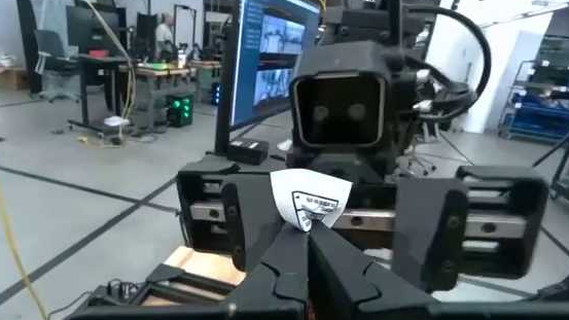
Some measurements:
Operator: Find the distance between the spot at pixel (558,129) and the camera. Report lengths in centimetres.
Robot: Roughly 536.8 centimetres
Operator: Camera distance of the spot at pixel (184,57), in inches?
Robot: Roughly 205.3 inches
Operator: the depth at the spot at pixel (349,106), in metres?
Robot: Roughly 0.181 metres
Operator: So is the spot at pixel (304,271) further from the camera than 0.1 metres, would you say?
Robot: No
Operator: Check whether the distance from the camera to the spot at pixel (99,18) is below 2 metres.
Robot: No
